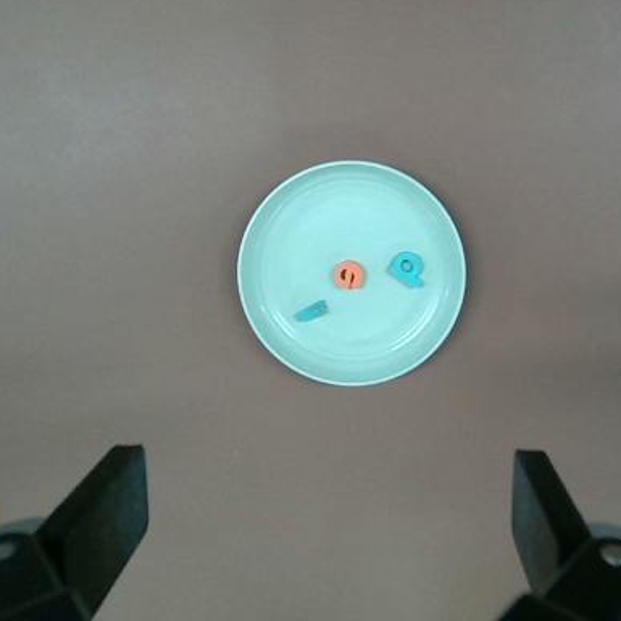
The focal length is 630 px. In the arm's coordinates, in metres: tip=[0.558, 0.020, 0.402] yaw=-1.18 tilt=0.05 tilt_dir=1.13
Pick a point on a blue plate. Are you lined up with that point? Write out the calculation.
Blue plate: pixel (337, 213)
Spot straight below the gripper: (375, 267)
Error right in the picture ~ -0.033 m
Error up in the picture ~ 0.048 m
Picture right, in the arm's axes = (cos(yaw), sin(yaw)) = (cos(-1.18), sin(-1.18)) = (0.381, -0.925)
Picture up, in the arm's axes = (-sin(yaw), cos(yaw)) = (0.925, 0.381)
Move = error right * picture right + error up * picture up = -0.033 * (0.381, -0.925) + 0.048 * (0.925, 0.381) = (0.032, 0.049) m
New position = tip + move = (0.558, 0.020) + (0.032, 0.049) = (0.590, 0.069) m
Length of the move = sqrt(0.032**2 + 0.049**2) = 0.059 m
Lined up (within 0.02 m)? 0.059 >= 0.02, so no
